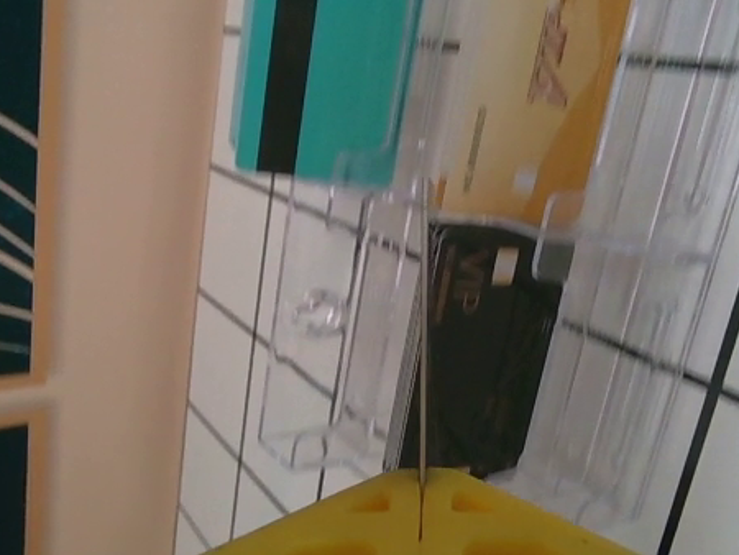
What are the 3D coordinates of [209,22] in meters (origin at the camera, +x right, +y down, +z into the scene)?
(-0.118, -0.190, 0.486)

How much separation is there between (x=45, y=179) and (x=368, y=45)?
35.1 centimetres

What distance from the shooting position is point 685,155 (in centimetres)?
20.8

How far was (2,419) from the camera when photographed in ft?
1.66

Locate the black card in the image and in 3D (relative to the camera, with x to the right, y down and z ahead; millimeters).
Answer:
(490, 362), at (40, 28, 214)

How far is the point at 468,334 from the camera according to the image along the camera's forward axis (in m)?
0.21

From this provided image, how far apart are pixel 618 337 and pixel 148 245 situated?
394 millimetres

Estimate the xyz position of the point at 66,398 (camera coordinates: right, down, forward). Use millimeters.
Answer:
(-238, 95, 527)

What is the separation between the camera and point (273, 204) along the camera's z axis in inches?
16.81

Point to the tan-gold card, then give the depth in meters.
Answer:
(539, 66), 0.187 meters

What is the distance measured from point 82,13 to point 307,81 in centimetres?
32.5

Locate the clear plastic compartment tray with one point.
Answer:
(679, 197)

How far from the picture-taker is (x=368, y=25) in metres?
0.20

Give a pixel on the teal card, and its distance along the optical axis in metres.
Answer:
(334, 25), 0.197 metres

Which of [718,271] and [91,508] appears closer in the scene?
[718,271]

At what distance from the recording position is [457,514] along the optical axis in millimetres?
78

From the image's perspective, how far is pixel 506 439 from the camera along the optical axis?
228 millimetres

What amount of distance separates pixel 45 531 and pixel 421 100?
0.52 metres

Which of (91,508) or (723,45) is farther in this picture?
(91,508)

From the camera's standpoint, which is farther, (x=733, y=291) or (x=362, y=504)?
(x=733, y=291)

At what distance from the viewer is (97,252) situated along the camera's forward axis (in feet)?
1.65
